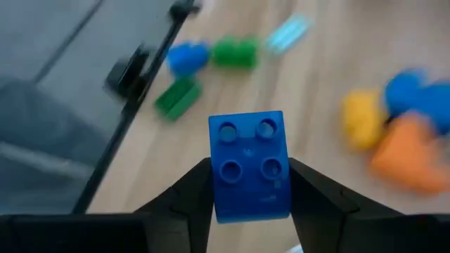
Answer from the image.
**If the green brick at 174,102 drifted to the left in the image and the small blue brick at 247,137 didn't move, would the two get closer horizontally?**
No

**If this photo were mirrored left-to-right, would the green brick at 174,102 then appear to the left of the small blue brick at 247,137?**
No

